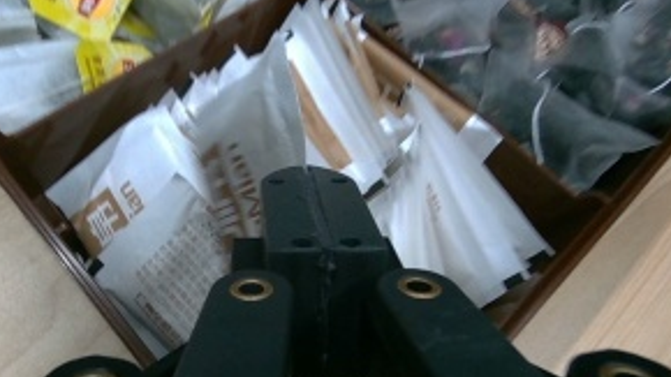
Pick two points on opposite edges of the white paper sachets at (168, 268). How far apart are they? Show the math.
Real size ~ 3.6 cm
Endpoints: (130, 308), (214, 221)
Apparent size = sqrt((214 - 130)**2 + (308 - 221)**2) = 121 px
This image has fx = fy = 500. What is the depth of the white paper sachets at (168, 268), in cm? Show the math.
Depth = focal length * real size / apparent size = 500 * 3.6 / 121 = 14.9 cm
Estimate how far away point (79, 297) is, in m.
0.174
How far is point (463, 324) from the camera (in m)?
0.069
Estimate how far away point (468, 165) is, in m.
0.150
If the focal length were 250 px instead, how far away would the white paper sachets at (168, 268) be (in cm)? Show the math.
Depth = focal length * real size / apparent size = 250 * 3.6 / 121 = 7.4 cm
